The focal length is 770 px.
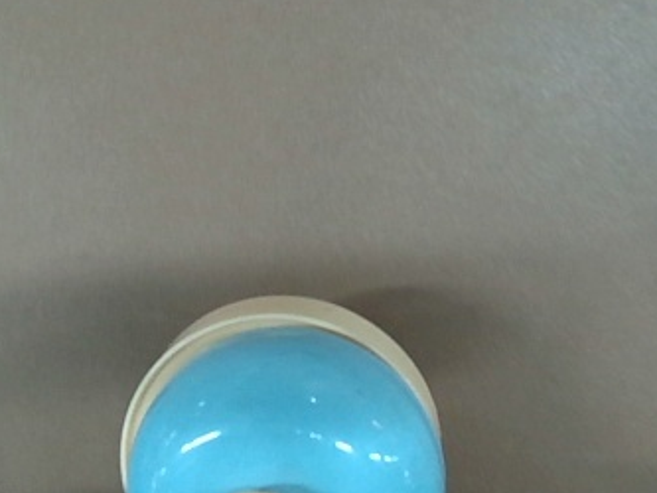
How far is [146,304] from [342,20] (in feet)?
0.28

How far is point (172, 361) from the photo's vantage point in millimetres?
137

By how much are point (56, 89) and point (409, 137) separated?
8.8cm

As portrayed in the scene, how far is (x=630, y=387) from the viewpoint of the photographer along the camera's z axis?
0.18m

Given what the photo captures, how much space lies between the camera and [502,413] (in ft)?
0.60

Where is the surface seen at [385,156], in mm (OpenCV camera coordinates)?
(14, -21, 182)

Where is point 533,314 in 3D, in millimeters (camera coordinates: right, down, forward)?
(49, 16, 180)

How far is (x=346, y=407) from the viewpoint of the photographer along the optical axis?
0.12 m

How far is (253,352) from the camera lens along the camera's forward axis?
0.410ft

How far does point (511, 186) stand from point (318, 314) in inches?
2.61

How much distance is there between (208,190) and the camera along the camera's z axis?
188 mm

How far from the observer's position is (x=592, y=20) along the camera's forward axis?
0.17 metres

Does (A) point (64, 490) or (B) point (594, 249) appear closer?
(B) point (594, 249)

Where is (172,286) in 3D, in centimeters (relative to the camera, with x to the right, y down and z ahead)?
(-3.9, 1.0, 19.0)

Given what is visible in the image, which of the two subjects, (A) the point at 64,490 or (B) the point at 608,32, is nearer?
(B) the point at 608,32

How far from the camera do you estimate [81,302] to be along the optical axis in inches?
7.62

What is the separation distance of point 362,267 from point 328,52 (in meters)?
0.05

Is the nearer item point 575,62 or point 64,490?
point 575,62

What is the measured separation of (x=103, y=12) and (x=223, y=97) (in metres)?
0.04

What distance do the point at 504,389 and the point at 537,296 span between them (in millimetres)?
24

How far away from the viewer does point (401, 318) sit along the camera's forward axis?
0.604ft
